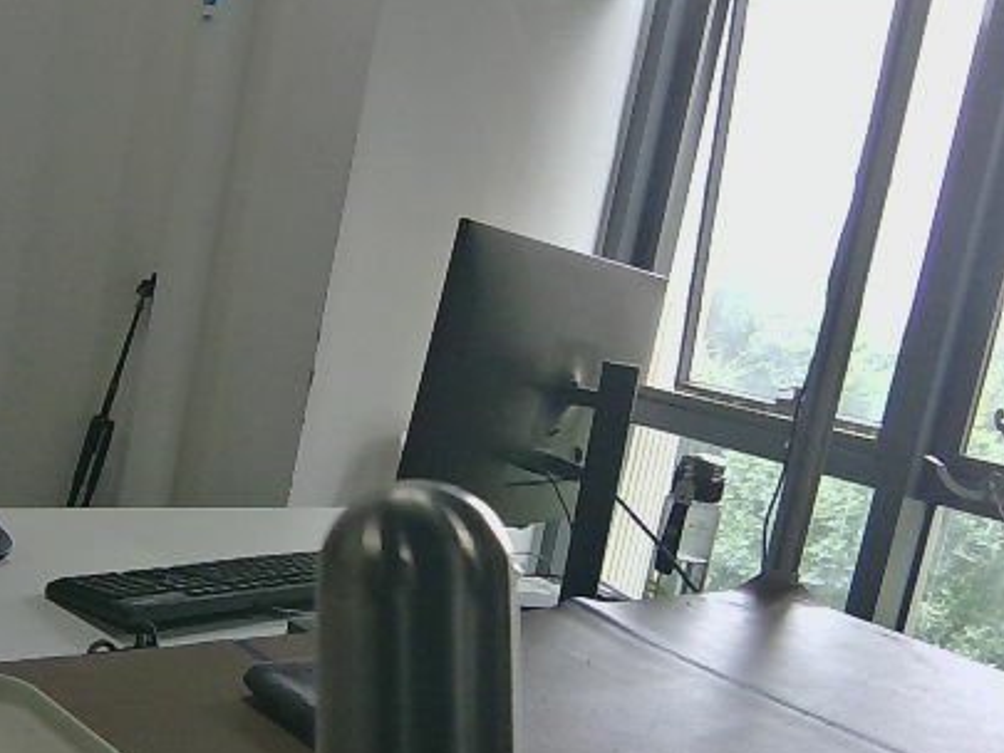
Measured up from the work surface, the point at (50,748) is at zero inches.
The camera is eleven inches above the work surface.
